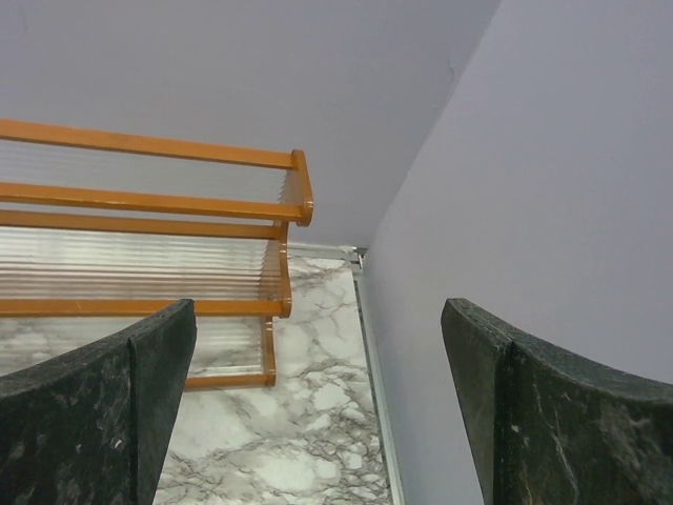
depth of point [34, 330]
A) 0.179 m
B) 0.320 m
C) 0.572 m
C) 0.572 m
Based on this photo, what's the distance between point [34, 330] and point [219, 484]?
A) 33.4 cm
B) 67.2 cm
A) 33.4 cm
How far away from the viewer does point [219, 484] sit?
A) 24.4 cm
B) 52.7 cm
B) 52.7 cm
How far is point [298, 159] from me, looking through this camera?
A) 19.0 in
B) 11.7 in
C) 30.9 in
A) 19.0 in
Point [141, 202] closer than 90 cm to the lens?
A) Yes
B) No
A) Yes
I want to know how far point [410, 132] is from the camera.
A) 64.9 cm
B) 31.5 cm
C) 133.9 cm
A) 64.9 cm
